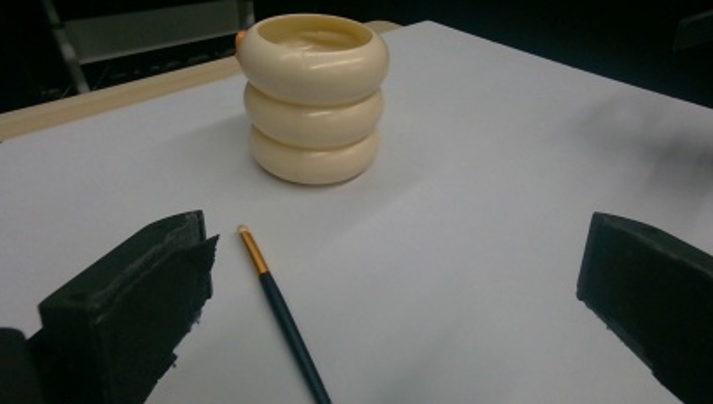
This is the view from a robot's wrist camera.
camera depth of the spot at pixel (535, 128)	39 centimetres.
viewer distance to the holder	24 centimetres.
